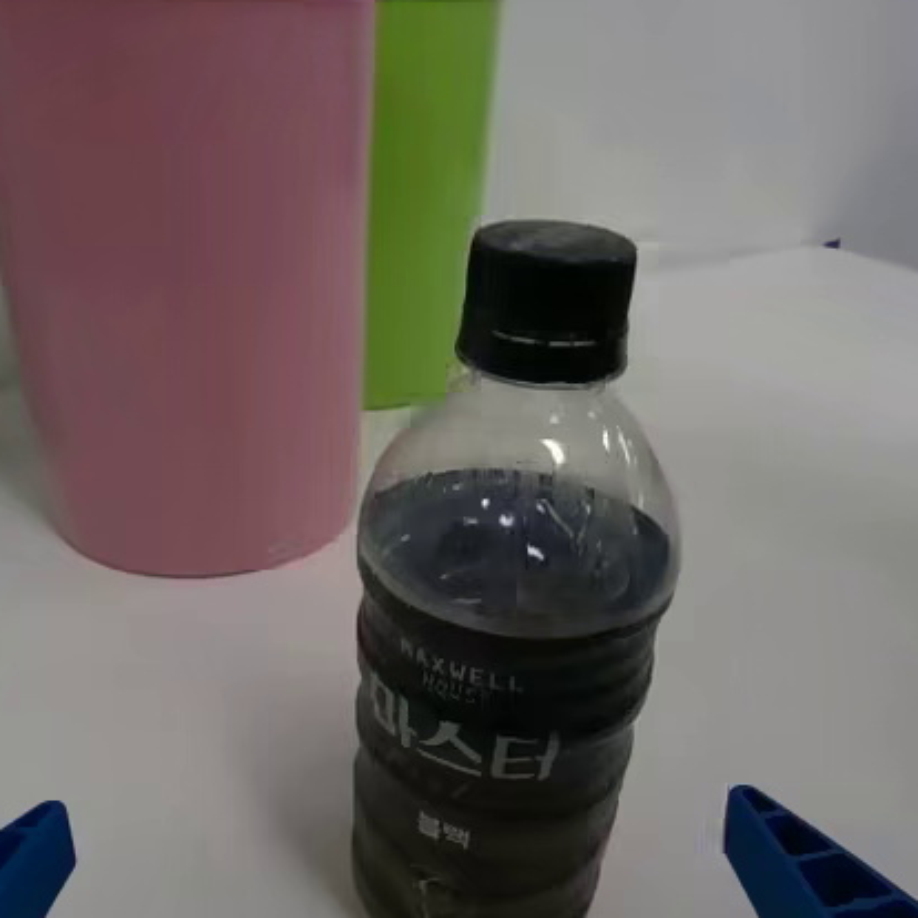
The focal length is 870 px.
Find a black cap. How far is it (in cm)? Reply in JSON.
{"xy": [548, 296], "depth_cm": 14.5}
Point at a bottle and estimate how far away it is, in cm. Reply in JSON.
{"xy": [511, 615], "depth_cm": 16.2}
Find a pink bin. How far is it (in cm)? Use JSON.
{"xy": [178, 262], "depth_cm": 30.8}
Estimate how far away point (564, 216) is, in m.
0.739
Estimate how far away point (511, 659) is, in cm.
16.7
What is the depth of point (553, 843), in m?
0.200
